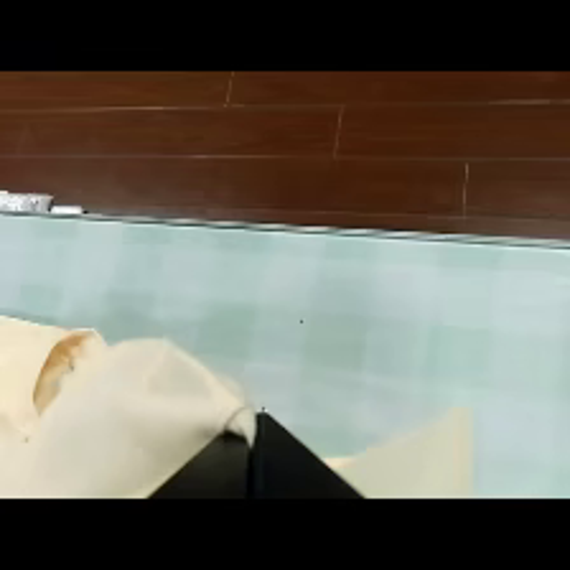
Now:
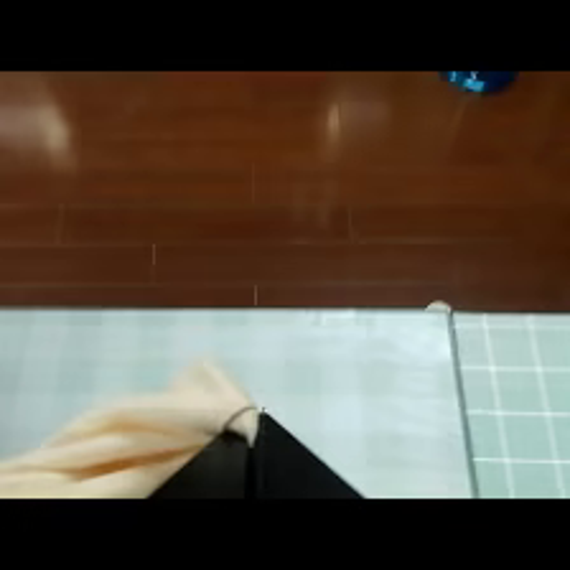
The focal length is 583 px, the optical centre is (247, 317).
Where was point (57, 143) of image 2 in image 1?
out of view
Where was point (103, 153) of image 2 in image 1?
out of view
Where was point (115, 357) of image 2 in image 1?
[272, 315]
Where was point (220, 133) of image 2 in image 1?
out of view
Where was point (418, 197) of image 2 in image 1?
out of view
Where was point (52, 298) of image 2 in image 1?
[216, 172]
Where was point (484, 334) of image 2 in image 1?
out of view
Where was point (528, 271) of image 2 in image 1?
out of view
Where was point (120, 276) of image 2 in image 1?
[296, 145]
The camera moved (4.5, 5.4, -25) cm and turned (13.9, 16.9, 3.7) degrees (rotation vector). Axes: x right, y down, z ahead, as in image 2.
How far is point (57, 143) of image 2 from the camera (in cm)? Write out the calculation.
Match in image 1: out of view, so can't triangulate
Depth by eye ≈ 154.5 cm
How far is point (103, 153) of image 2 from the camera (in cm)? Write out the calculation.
Match in image 1: out of view, so can't triangulate
Depth by eye ≈ 152.7 cm
